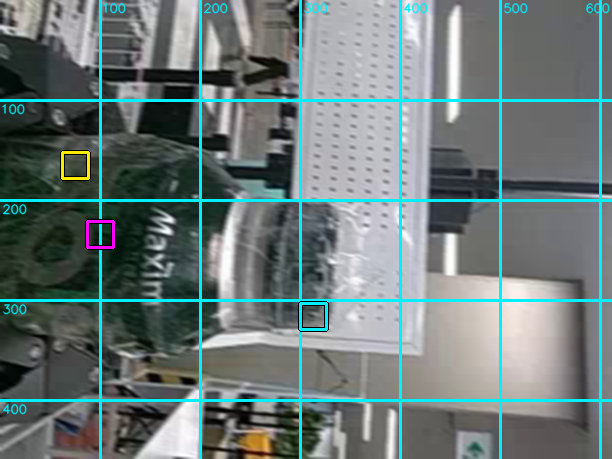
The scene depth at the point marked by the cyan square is 100 mm.
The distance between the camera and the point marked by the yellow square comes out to 103 mm.
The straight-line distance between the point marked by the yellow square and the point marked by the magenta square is 23 mm.
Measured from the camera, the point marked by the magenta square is 94 mm away.
